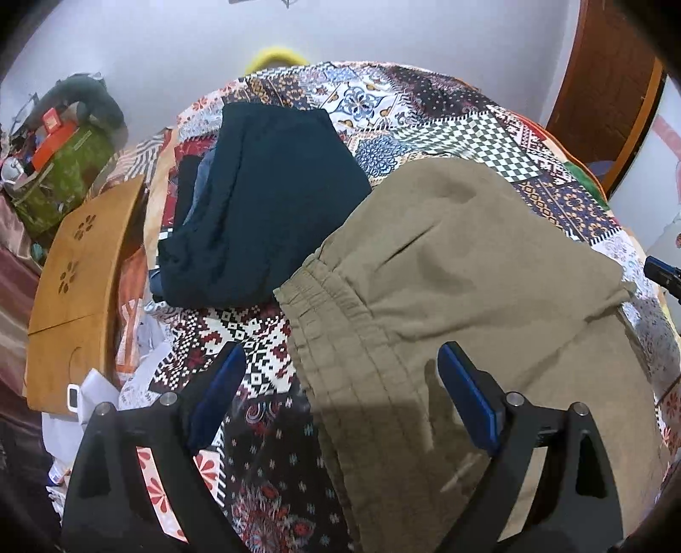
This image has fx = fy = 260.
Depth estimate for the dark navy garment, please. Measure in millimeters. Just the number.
277

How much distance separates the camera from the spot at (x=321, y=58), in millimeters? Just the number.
976

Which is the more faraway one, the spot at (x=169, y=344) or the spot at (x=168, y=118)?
spot at (x=168, y=118)

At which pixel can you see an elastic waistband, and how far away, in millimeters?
(x=336, y=323), 159 millimetres

